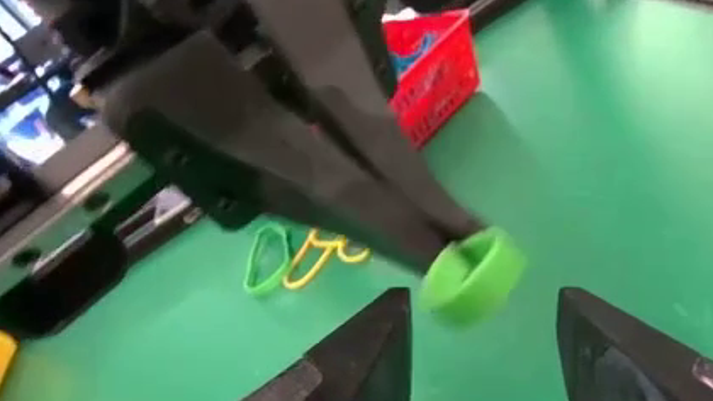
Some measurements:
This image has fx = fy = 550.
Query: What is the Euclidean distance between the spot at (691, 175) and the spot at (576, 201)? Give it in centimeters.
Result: 5.8 centimeters
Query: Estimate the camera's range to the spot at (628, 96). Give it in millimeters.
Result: 320 millimeters
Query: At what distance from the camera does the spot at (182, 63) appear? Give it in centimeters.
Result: 12.6 centimeters
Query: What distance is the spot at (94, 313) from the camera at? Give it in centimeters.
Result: 51.1 centimeters
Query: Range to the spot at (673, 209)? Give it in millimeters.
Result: 241 millimeters
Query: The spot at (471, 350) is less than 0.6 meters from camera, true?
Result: yes
